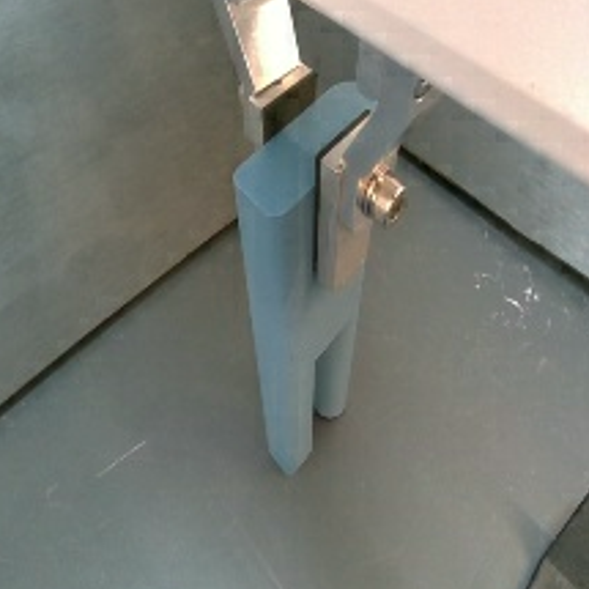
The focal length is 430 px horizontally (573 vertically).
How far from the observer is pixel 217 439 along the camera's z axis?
0.242 metres

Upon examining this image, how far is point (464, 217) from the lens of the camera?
0.334m

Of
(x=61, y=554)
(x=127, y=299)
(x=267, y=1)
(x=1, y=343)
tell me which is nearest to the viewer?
(x=267, y=1)

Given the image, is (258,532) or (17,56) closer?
(258,532)

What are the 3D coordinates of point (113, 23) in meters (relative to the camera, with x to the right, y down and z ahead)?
(-0.116, -0.131, 0.277)

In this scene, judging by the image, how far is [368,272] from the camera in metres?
0.306

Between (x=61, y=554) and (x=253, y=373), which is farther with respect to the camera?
(x=253, y=373)

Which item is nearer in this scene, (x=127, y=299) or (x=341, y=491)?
(x=341, y=491)

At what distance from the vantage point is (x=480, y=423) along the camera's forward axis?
9.77 inches

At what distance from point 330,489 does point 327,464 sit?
11mm

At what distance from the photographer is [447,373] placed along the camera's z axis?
26.5cm

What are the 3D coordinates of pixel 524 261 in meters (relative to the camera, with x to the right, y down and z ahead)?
(0.167, -0.018, 0.311)

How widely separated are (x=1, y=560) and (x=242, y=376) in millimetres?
143

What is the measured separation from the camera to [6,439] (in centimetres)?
24.2

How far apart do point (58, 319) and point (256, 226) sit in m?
0.184

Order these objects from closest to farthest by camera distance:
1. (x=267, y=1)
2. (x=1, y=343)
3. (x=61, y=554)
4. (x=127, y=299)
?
(x=267, y=1) < (x=61, y=554) < (x=1, y=343) < (x=127, y=299)

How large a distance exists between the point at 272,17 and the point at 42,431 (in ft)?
0.720

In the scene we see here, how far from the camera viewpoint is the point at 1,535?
0.706ft

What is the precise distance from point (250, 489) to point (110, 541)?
74mm

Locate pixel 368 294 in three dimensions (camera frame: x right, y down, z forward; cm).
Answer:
(5.1, 0.0, 29.6)

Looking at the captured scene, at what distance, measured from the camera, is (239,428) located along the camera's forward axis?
0.246 metres

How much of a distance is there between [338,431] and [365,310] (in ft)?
0.232

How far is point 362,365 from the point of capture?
0.267m
